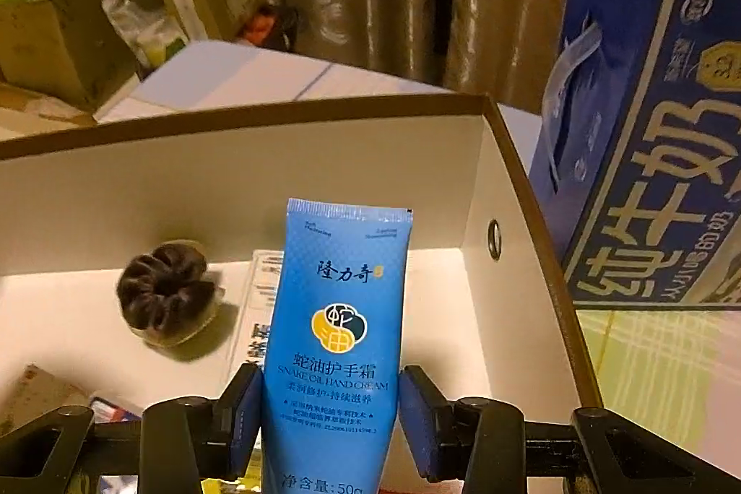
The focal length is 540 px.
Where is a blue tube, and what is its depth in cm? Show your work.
Location: (334, 336)
Opposite edges: (265, 360), (397, 371)
Span in pixels = √((397 − 265)² + (371 − 360)²) = 132 px
Actual span ≈ 3.2 cm
Distance from the camera = focal length × actual span / span in pixels = 540 × 3.2 / 132 = 13.1 cm
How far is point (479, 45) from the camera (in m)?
1.40
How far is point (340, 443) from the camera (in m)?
0.12
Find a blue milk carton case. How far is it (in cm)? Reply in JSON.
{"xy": [723, 151], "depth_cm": 19.0}
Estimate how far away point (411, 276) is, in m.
0.32
